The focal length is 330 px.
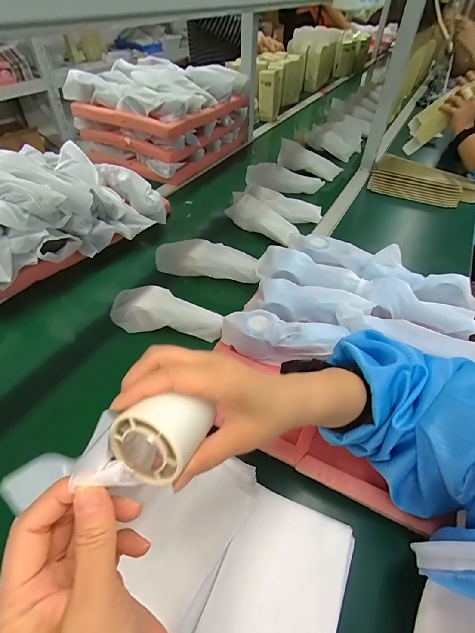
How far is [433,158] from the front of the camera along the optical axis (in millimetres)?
1304

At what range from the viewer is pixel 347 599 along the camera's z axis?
0.340 meters

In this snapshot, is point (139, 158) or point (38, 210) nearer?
point (38, 210)

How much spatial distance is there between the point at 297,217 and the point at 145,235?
1.208 feet

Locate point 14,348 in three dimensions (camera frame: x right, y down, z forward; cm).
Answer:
(-44.3, 6.4, 64.8)

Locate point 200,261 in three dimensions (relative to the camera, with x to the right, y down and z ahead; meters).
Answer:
(-0.069, -0.104, 0.616)

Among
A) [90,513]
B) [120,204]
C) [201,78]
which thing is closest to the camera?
[90,513]

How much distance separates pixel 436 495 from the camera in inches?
12.43

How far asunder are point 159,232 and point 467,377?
27.05 inches

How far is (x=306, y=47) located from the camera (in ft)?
4.902

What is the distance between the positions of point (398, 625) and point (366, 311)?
1.168 ft

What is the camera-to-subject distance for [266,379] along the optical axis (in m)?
0.251

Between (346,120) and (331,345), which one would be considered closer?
(331,345)

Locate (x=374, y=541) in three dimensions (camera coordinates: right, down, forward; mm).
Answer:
(152, 249, 361)

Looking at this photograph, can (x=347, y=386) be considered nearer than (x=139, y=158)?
Yes

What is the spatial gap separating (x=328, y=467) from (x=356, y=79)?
7.765 feet

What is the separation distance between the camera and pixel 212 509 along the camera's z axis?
330mm

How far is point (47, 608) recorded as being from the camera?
0.509ft

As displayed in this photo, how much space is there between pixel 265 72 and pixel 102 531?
1.443 m

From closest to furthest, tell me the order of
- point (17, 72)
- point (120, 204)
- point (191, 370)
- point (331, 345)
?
point (191, 370)
point (331, 345)
point (120, 204)
point (17, 72)

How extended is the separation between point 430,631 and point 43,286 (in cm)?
73.3

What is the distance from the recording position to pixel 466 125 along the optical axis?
48.19 inches

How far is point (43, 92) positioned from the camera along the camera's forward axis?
7.013 ft
